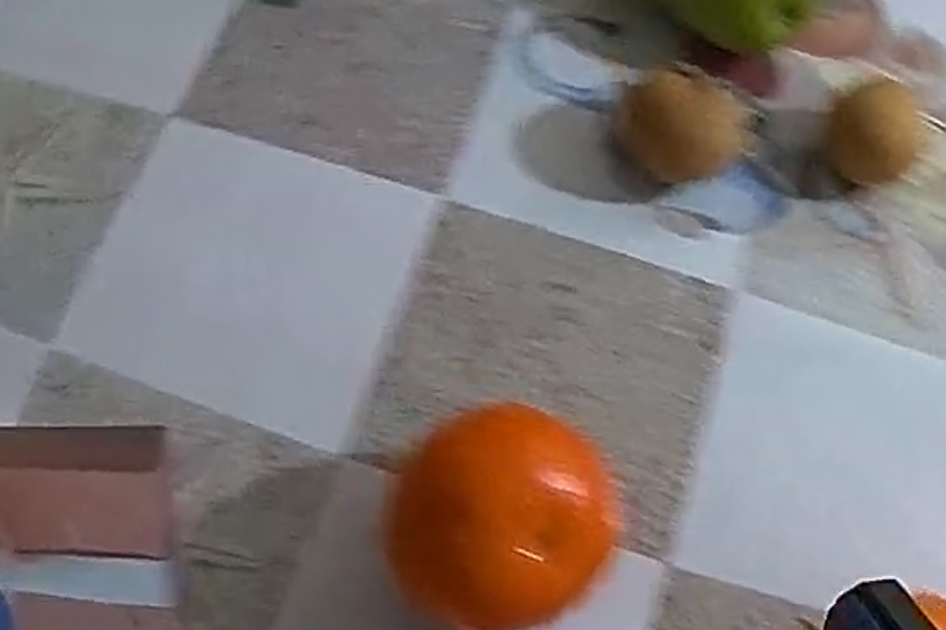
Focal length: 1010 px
Input: I'm about to grab the orange @ x=504, y=508. How wide is it?
[1] 1.8 cm
[2] 3.6 cm
[3] 7.4 cm
[4] 15.2 cm
Output: [2]
